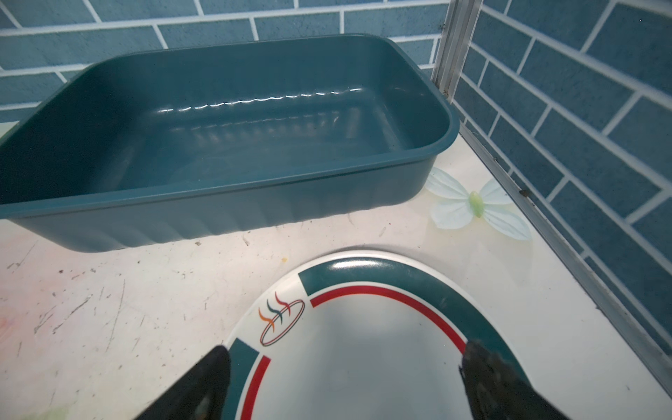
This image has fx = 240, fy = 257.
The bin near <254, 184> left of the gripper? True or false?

true

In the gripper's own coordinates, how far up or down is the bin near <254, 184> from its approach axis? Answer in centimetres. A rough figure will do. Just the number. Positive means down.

-4

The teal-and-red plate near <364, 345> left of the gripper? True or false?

false

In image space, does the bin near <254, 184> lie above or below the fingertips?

above

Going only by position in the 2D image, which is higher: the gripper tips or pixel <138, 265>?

pixel <138, 265>

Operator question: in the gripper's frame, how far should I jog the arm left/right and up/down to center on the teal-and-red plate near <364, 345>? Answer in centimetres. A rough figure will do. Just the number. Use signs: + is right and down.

2, 6

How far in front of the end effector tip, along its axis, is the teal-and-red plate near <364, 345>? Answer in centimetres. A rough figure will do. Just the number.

5

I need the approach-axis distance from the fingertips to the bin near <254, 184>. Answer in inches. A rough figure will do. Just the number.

3

